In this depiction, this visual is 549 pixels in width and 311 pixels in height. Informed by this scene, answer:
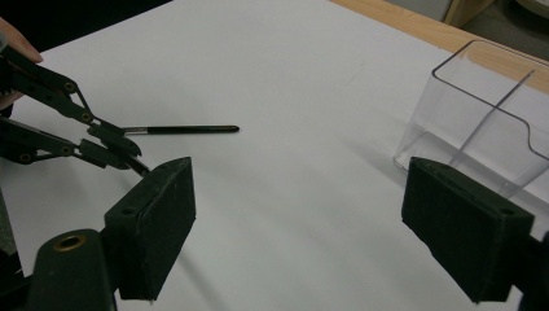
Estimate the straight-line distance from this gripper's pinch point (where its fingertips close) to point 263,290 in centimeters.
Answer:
13.4

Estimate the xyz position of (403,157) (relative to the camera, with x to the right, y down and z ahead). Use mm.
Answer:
(119, 2, 257)

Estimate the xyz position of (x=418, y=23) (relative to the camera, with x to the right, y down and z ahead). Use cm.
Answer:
(22.7, -20.5, 43.6)

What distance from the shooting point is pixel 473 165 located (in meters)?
0.200

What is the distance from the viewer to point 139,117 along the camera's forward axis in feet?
1.070

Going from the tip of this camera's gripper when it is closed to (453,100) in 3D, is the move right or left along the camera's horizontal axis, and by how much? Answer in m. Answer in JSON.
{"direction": "right", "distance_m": 0.110}

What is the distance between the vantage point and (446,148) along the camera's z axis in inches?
8.33

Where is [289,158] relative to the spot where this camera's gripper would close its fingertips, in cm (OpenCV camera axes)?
(0.6, -0.3, 16.5)

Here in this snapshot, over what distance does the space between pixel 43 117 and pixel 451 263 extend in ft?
1.389

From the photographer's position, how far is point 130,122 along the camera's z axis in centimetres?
32.2

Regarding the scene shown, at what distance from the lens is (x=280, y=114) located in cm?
31.4

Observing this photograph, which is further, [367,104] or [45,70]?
[367,104]

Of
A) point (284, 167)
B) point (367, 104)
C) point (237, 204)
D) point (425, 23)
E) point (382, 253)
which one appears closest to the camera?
point (382, 253)

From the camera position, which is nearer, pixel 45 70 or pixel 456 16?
pixel 45 70

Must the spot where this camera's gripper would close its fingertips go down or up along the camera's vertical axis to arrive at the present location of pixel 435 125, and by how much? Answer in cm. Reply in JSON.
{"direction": "up", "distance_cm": 2.9}

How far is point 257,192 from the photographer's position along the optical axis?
0.257 meters

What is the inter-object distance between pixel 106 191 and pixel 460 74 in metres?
0.327

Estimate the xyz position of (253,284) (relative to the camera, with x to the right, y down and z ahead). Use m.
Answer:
(-0.016, 0.097, 0.210)

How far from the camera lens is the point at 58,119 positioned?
0.333 meters

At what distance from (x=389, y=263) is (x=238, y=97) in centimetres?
23.3

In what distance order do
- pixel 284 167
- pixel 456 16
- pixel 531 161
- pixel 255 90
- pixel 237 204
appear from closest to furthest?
pixel 531 161
pixel 237 204
pixel 284 167
pixel 255 90
pixel 456 16

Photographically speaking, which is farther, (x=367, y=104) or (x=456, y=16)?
(x=456, y=16)

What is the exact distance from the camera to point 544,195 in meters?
0.173

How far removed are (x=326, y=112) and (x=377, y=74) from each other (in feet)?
0.299

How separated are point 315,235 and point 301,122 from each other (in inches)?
4.96

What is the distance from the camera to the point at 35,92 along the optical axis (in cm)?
18.1

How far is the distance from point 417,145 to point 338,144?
0.243 ft
